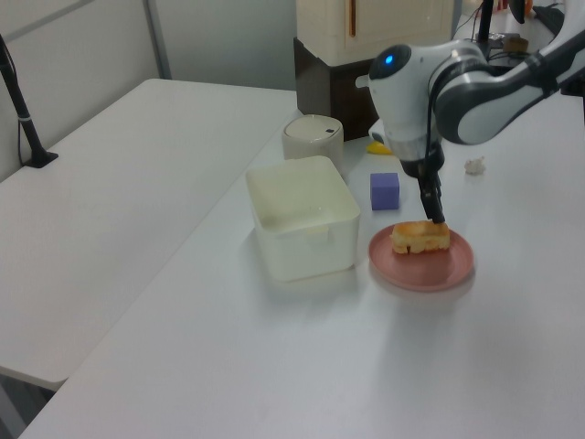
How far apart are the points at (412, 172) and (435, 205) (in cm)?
7.1
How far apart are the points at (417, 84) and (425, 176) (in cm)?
19.2
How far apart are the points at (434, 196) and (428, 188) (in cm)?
2.1
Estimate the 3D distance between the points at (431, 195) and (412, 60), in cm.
25.0
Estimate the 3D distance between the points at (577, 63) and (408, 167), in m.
0.309
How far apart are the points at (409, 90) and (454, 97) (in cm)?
7.8
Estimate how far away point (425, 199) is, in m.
0.972
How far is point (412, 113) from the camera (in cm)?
86.1
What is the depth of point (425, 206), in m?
0.982
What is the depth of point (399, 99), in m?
0.840
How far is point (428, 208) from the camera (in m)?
0.986
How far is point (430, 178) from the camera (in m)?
0.980
